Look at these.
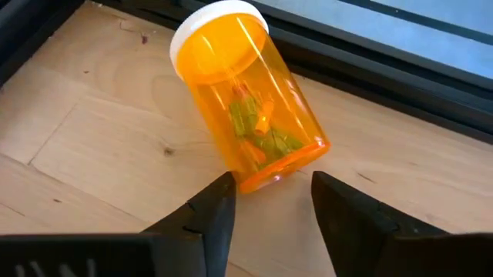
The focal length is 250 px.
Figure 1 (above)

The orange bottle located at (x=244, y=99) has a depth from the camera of 10.1 cm.
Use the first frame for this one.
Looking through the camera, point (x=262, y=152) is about 9.8 cm away.
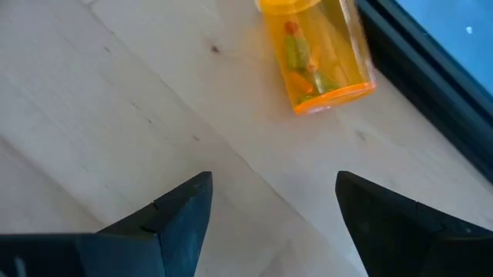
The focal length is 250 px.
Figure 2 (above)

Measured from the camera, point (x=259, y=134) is 13.3 cm away.
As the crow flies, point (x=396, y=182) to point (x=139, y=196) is 14.6 cm.
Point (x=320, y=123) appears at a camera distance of 14.3 cm.
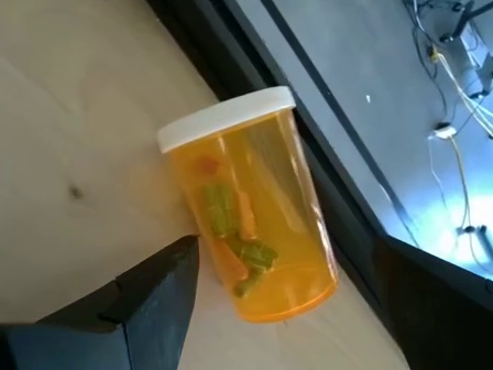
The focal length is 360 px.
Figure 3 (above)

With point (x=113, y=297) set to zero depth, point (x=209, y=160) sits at 4.4 cm.
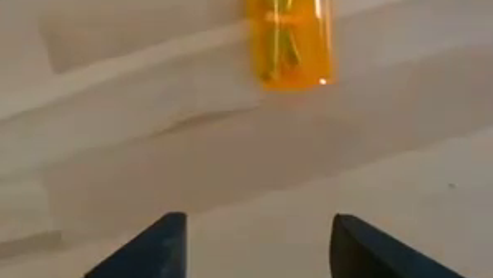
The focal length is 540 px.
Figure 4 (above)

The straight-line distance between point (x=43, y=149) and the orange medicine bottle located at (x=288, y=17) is 15.3 cm.
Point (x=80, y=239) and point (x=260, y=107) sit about 12.9 cm from each other.
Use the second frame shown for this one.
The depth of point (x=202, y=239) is 9.3 cm.
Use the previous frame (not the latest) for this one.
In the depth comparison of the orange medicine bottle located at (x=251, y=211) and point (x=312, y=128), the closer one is the orange medicine bottle located at (x=251, y=211).
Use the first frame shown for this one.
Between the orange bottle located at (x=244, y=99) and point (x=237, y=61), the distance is 1.6 cm.
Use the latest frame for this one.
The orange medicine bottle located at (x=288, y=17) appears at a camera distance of 28.6 cm.
